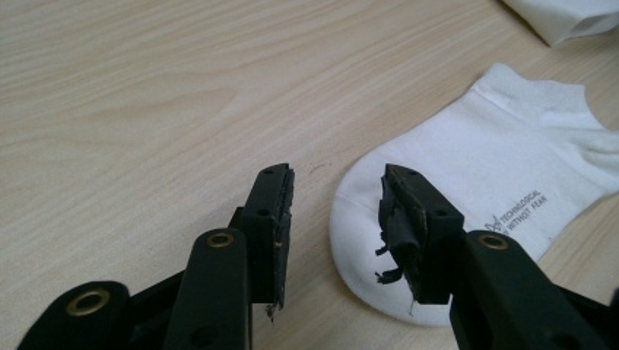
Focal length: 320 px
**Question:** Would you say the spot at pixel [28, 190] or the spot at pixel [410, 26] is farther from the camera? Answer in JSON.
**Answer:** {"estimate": "spot at pixel [410, 26]"}

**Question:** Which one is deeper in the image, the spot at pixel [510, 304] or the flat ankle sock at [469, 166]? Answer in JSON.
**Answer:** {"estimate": "flat ankle sock at [469, 166]"}

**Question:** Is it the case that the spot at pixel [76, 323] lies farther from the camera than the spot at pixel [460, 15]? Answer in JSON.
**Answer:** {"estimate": false}

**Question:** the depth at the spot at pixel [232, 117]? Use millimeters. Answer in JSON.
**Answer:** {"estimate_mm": 155}

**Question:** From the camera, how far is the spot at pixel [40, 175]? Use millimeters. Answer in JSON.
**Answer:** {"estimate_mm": 129}

